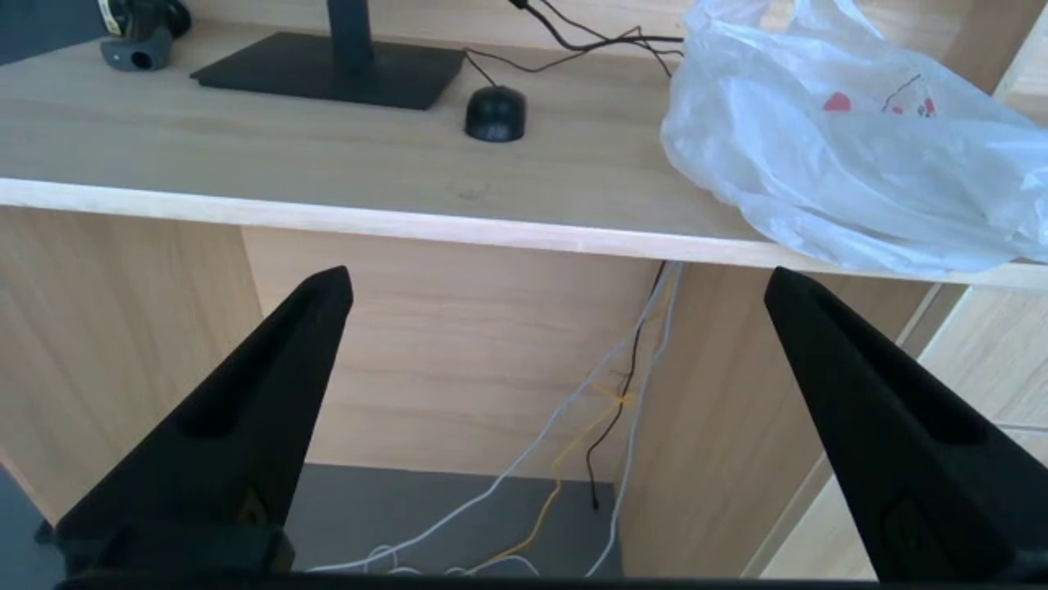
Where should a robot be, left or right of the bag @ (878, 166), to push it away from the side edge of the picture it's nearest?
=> right
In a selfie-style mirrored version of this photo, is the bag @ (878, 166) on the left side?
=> yes
